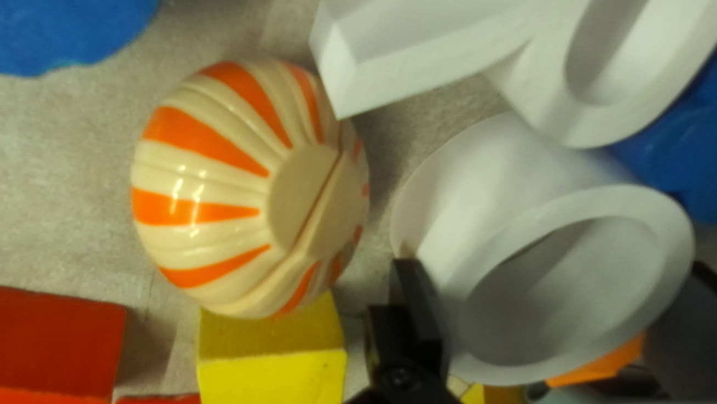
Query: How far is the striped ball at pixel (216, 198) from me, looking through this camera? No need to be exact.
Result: The camera is 11 centimeters from the striped ball at pixel (216, 198).
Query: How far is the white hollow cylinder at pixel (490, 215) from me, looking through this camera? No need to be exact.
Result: The camera is 13 centimeters from the white hollow cylinder at pixel (490, 215).
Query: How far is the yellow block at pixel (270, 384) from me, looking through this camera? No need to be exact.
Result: The camera is 16 centimeters from the yellow block at pixel (270, 384).
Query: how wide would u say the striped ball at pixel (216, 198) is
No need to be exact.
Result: Maybe 5 centimeters.
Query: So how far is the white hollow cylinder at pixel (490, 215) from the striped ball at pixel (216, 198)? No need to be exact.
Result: 6 centimeters
